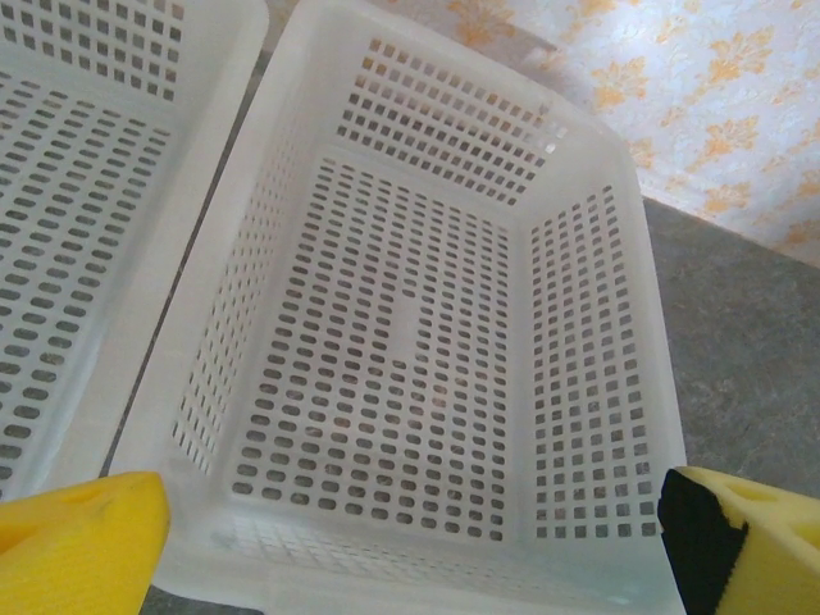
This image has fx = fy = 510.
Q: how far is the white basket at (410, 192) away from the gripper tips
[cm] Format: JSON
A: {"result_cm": 34.3}
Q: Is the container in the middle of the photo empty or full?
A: It is empty.
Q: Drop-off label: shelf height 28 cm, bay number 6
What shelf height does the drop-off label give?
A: 28 cm
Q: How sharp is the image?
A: Slightly soft and grainy
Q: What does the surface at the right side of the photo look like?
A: It is a dark grey, mottled surface.
